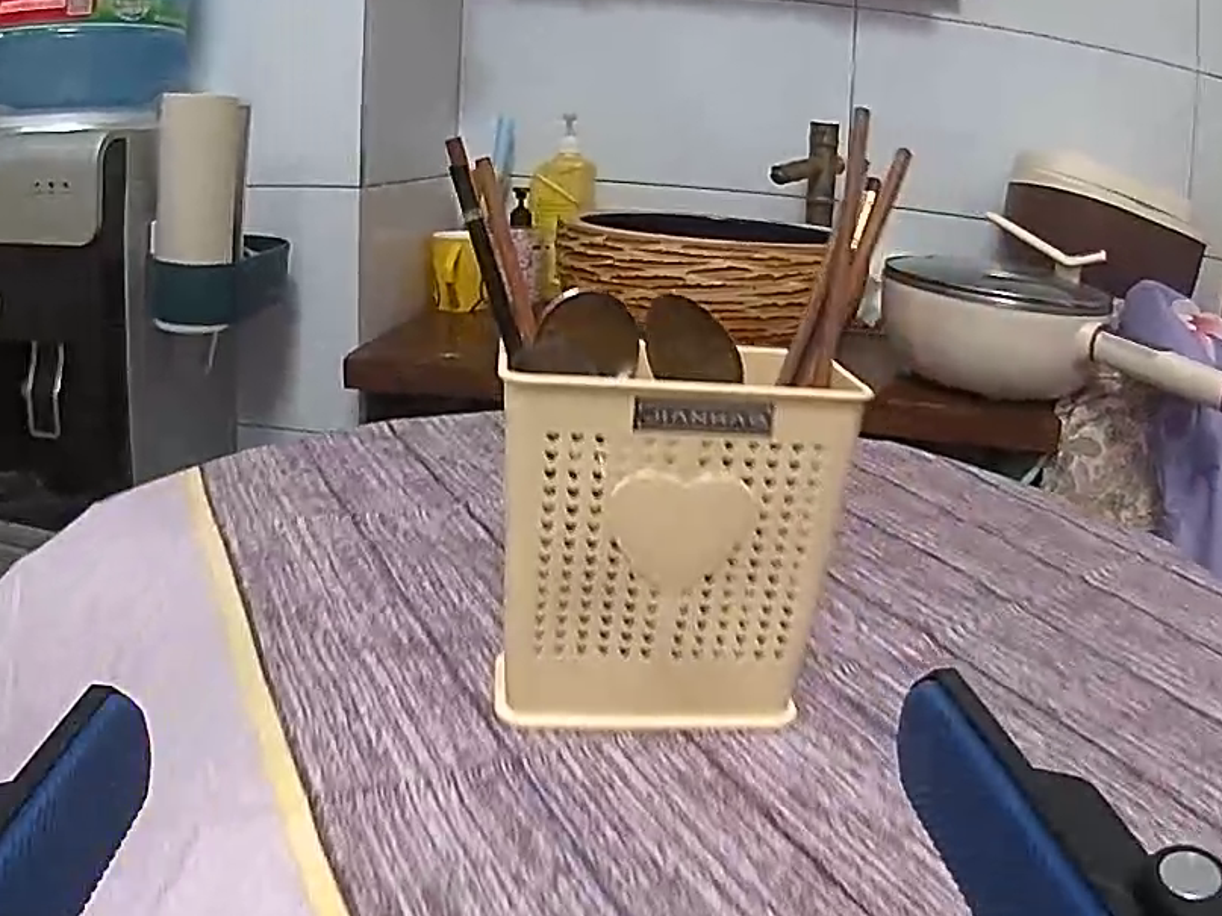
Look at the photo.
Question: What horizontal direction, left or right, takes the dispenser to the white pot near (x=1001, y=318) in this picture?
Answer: Right

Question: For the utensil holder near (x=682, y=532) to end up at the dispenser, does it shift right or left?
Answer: Left

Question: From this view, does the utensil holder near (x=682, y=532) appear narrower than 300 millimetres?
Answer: Yes

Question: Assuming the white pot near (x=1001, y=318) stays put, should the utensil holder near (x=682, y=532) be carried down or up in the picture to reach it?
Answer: Up

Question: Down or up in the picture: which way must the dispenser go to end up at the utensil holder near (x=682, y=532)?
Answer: Down

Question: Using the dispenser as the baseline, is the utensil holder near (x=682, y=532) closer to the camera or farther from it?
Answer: Closer

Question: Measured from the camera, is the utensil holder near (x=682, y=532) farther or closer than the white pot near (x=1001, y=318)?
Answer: Closer

